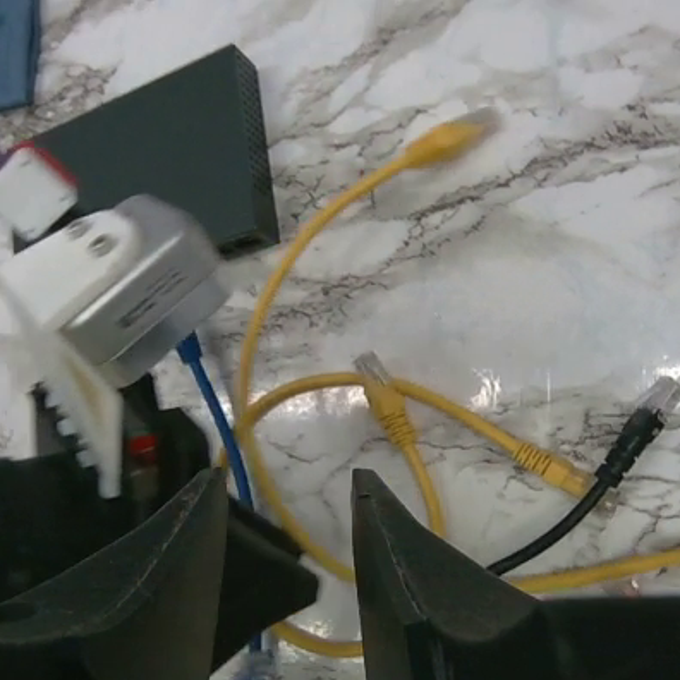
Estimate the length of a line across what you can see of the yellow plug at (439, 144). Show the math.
Actual size: about 4.5 cm
Opposite edges: (402, 159), (498, 121)
Apparent size = sqrt((498 - 402)^2 + (159 - 121)^2) = 103 px
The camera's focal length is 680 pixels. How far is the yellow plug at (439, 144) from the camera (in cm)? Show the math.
Depth = focal length * actual size / apparent size = 680 * 4.5 / 103 = 29.7 cm
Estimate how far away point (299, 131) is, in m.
0.341
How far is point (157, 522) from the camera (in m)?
0.110
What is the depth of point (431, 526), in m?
0.292
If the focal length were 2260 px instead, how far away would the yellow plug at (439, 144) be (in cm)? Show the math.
Depth = focal length * actual size / apparent size = 2260 * 4.5 / 103 = 98.7 cm
